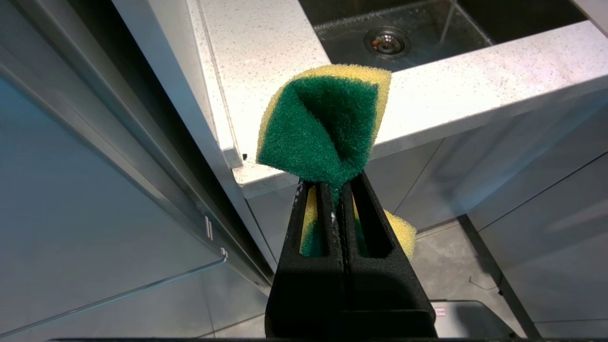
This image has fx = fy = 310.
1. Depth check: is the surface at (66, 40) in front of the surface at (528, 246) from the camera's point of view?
yes
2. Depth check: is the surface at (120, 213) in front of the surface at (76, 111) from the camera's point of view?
no
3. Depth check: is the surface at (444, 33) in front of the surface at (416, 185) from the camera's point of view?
no
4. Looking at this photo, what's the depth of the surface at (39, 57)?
about 157 mm
